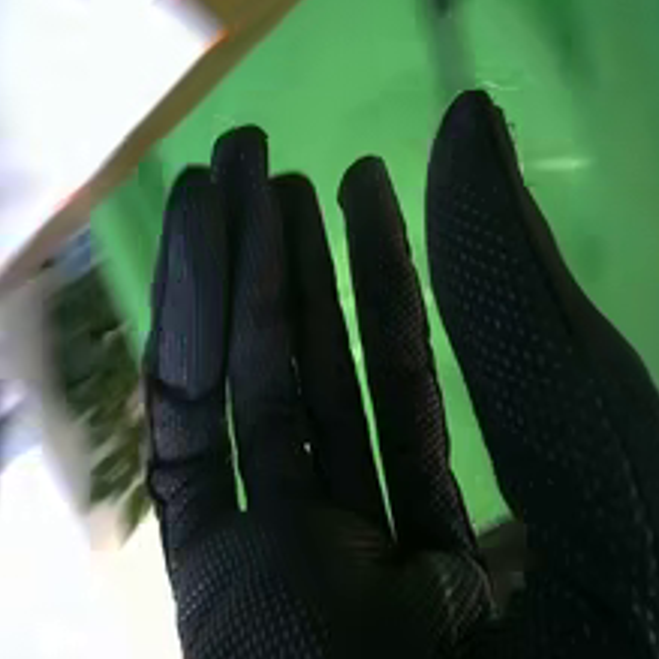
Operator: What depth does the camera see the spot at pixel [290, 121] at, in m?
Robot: 1.14 meters, roughly.
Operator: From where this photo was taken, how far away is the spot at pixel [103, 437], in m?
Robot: Approximately 2.61 meters.
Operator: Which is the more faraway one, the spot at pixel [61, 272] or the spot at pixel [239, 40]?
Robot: Farther: the spot at pixel [61, 272]
